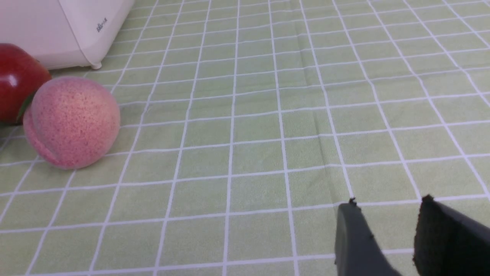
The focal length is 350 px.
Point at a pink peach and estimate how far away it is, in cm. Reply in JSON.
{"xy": [72, 115], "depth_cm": 28.1}
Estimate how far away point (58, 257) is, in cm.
25.6
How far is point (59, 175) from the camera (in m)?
0.319
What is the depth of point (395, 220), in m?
0.244
